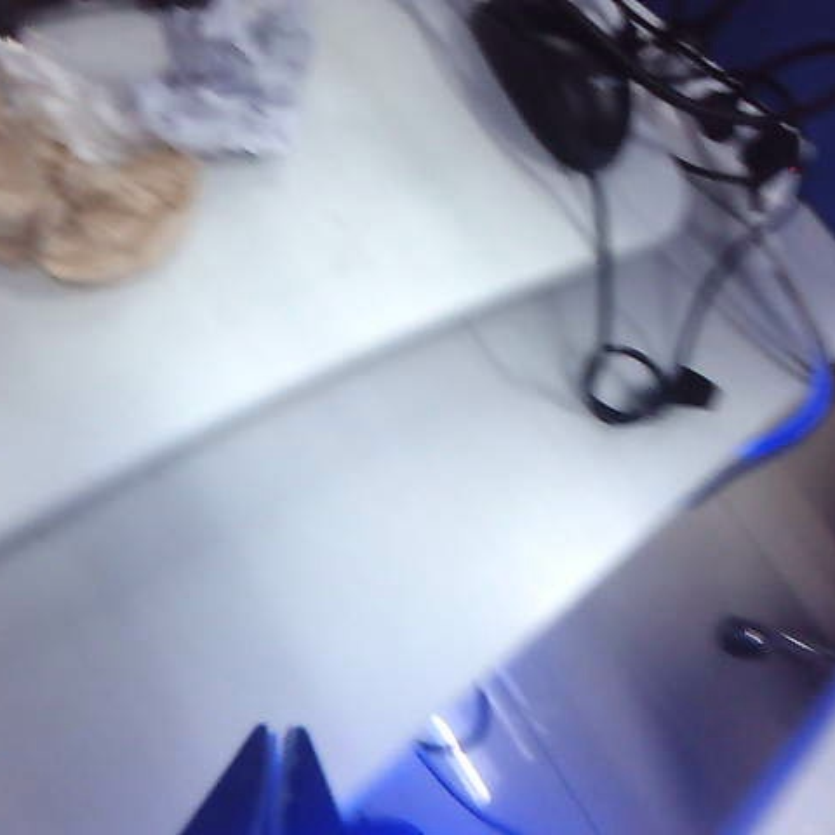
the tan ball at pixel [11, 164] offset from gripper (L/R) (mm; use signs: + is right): -98
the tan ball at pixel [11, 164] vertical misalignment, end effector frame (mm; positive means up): +30
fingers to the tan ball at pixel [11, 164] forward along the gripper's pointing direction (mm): 184
